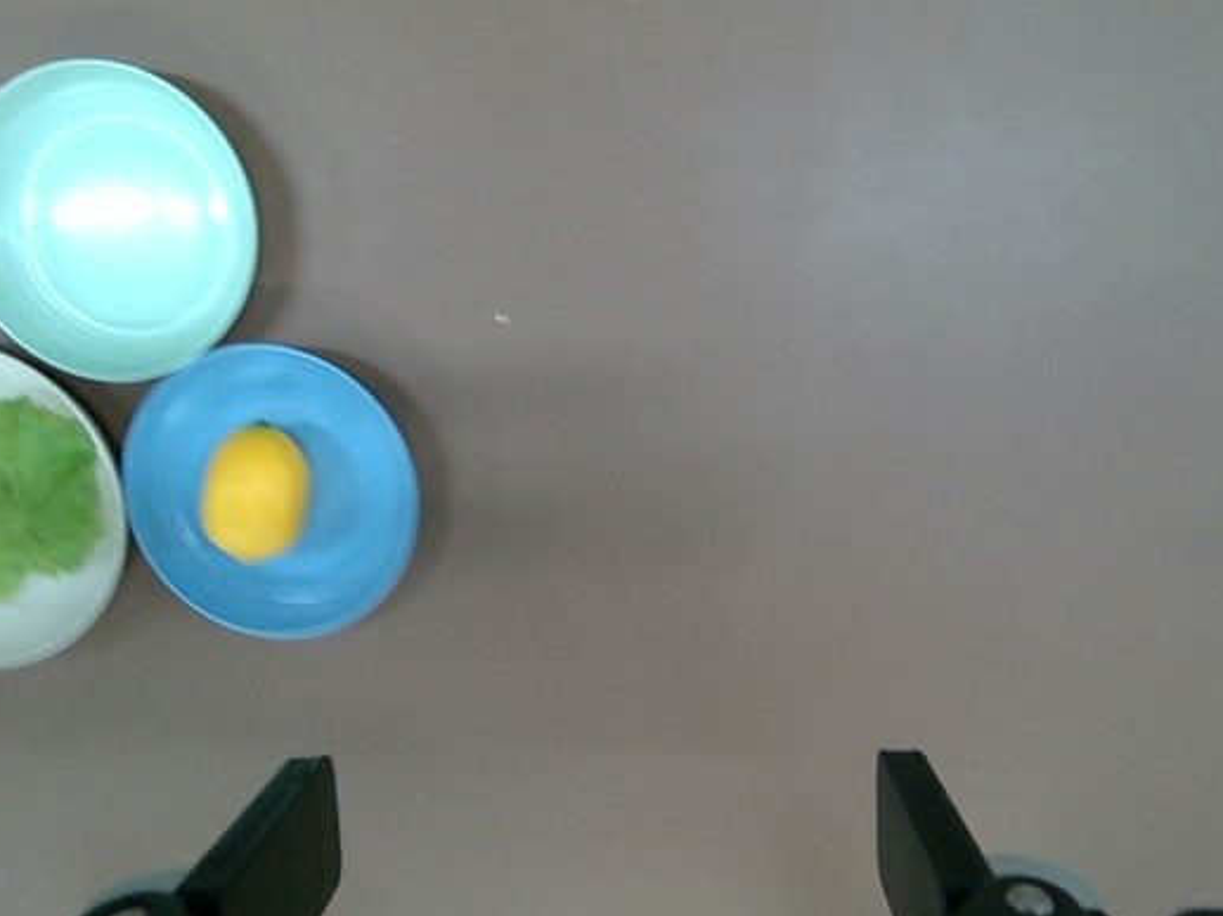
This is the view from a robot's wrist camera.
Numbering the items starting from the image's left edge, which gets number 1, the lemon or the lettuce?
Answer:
The lettuce.
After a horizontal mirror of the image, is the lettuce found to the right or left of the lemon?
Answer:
Right.
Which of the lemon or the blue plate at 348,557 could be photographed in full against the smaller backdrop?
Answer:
The lemon.
